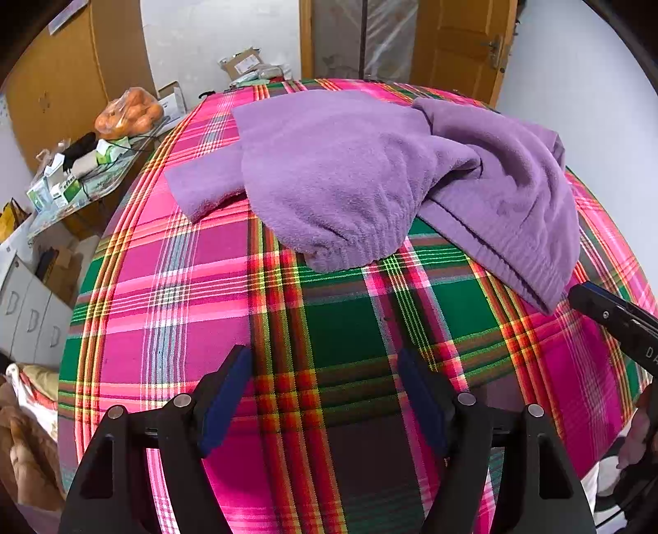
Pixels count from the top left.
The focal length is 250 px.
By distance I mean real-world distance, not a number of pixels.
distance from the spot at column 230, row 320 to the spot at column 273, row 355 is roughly 33 millimeters
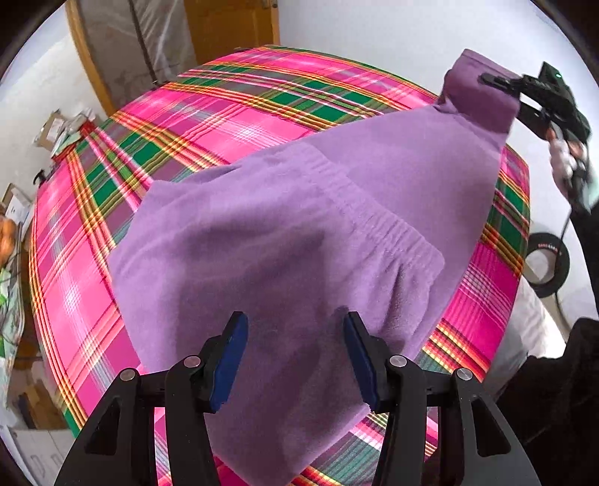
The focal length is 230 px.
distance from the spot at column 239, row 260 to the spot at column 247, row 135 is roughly 169 millimeters
